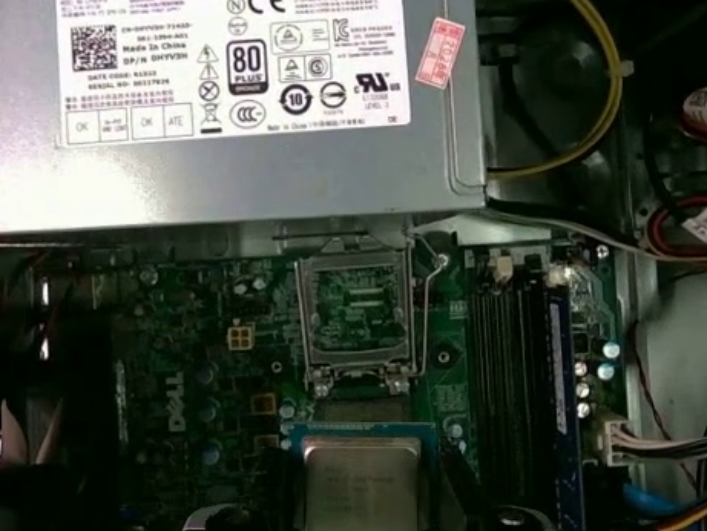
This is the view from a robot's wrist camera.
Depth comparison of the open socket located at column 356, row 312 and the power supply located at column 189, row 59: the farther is the open socket.
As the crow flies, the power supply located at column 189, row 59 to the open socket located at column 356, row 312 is 16 cm.
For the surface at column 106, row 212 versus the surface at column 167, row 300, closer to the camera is the surface at column 106, row 212.
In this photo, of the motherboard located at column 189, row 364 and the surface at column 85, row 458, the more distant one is the motherboard located at column 189, row 364.
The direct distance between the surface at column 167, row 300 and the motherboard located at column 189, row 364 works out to 3 cm.
